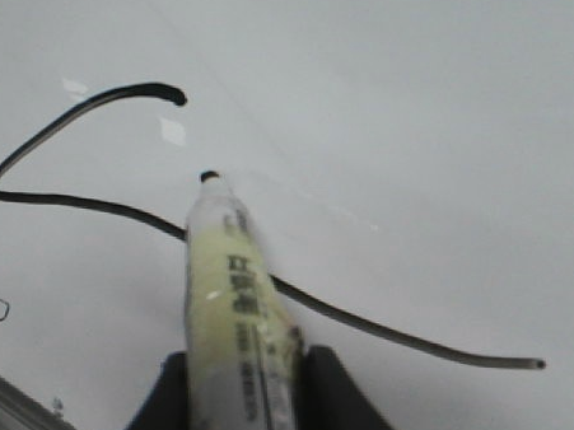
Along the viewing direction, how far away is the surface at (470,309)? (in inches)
5.9
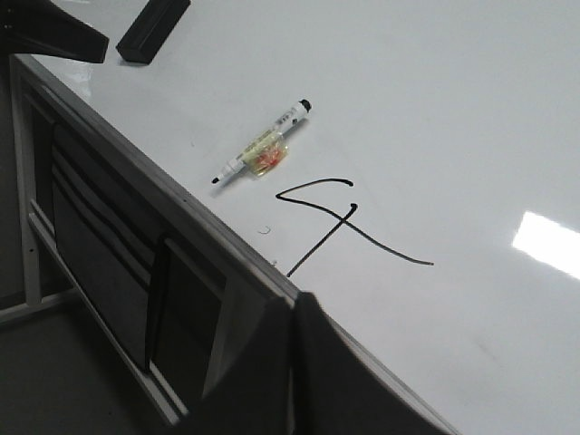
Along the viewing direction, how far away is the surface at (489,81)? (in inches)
16.7
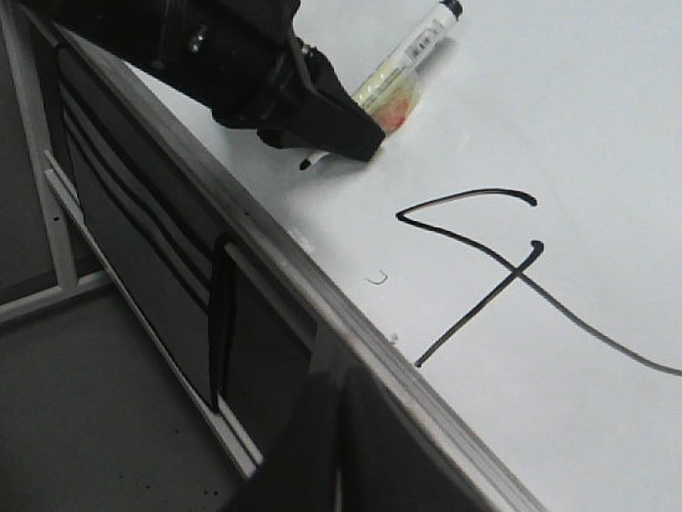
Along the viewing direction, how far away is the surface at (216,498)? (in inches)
45.9
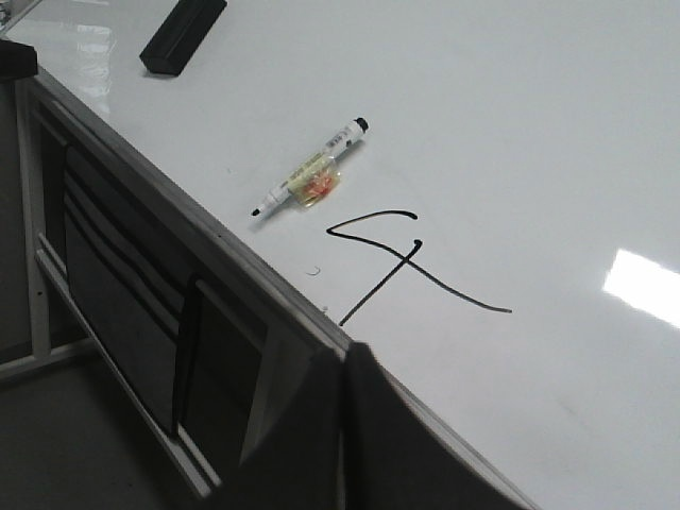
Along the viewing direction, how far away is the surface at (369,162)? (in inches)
18.5
